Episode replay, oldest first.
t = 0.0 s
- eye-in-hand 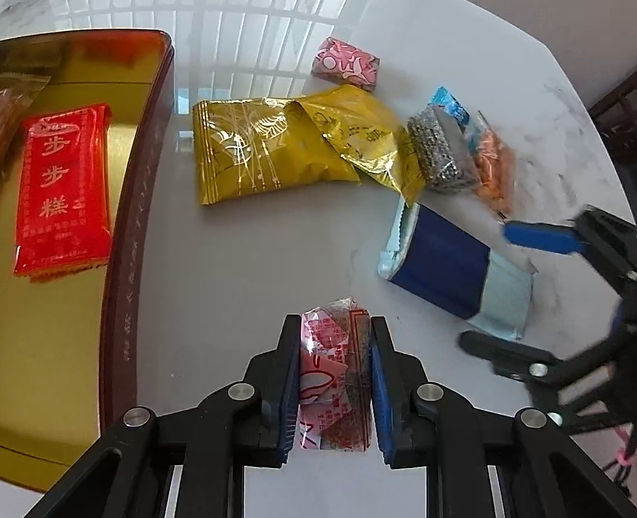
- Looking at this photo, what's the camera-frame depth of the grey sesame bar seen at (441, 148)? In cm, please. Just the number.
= 21.5
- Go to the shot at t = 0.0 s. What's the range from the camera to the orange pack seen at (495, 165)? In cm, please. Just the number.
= 23.9
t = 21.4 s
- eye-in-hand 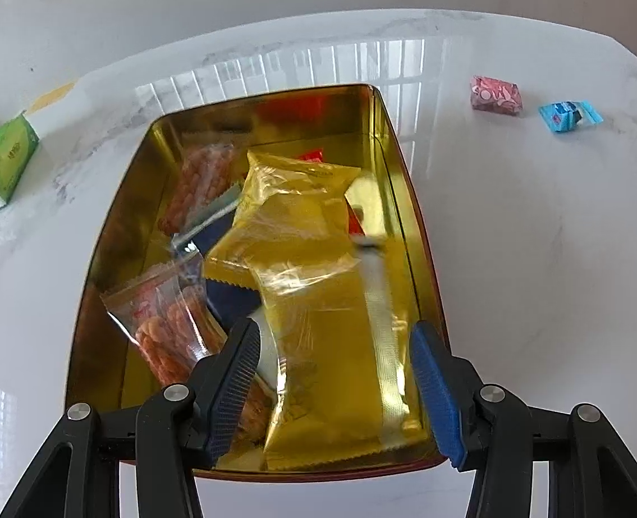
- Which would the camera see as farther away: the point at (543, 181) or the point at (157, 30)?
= point at (157, 30)
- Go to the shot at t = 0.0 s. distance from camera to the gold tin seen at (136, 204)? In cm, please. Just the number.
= 14.7
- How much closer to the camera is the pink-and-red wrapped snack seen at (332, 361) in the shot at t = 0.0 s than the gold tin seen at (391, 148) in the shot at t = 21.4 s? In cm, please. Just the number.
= 9.2
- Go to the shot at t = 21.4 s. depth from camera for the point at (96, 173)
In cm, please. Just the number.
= 29.2
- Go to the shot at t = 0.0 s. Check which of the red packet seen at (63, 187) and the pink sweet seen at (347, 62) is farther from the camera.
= pink sweet
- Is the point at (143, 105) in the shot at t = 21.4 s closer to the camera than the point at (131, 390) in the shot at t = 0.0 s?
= no
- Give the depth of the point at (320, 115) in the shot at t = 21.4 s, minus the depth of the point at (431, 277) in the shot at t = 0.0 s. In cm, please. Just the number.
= 5.4
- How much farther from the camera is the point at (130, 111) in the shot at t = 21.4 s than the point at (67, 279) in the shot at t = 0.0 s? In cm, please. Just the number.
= 20.2
